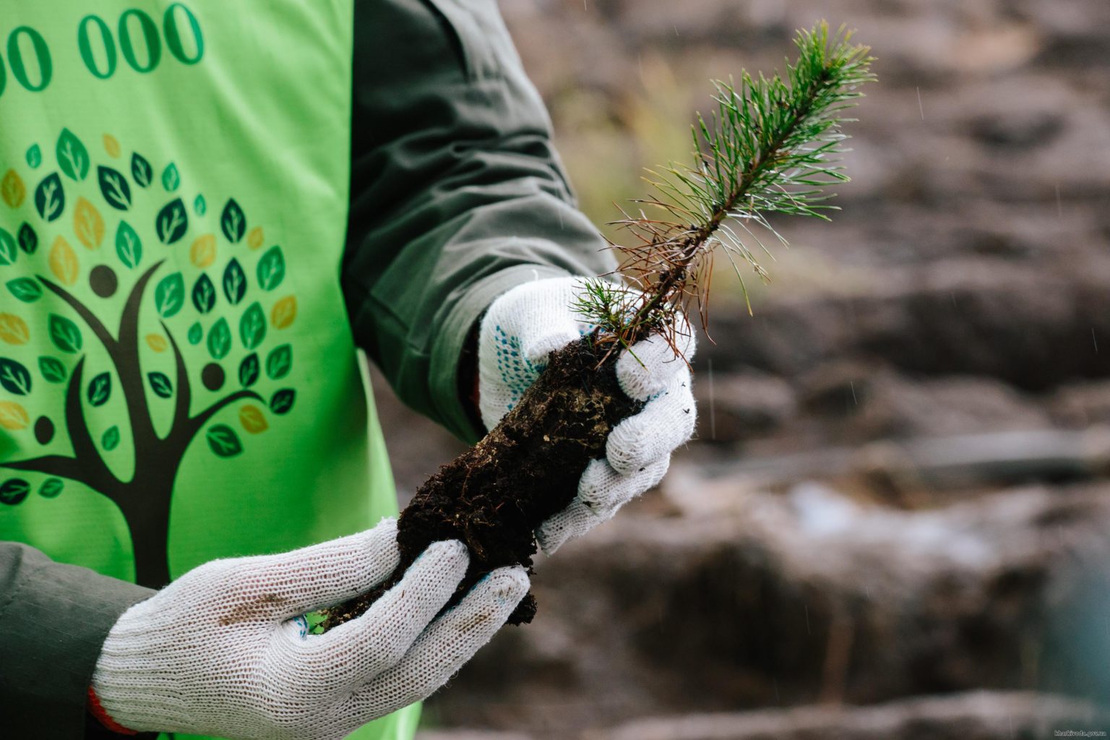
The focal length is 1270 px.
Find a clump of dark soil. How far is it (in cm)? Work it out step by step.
Pixel: (513, 475)
Opposite edges: (329, 628), (615, 353)
Size in pixels = √((615 - 329)² + (628 - 353)²) = 397 px
True size ≈ 16.2 cm
Distance from the camera = focal length · true size / size in pixels = 1270 · 16.2 / 397 = 51.8 cm
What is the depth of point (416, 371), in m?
0.630
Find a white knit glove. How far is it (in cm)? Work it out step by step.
Pixel: (629, 439)
Opposite edges: (505, 293), (654, 484)
Size in pixels = √((654 - 505)² + (484 - 293)²) = 242 px
True size ≈ 10.1 cm
Distance from the camera = focal length · true size / size in pixels = 1270 · 10.1 / 242 = 53.0 cm
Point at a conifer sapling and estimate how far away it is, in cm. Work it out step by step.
Pixel: (650, 302)
Opposite edges: (331, 626), (850, 35)
Size in pixels = √((850 - 331)² + (626 - 35)²) = 787 px
True size ≈ 31.7 cm
Distance from the camera = focal length · true size / size in pixels = 1270 · 31.7 / 787 = 51.2 cm
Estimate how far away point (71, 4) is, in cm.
56.7
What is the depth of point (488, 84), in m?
0.660
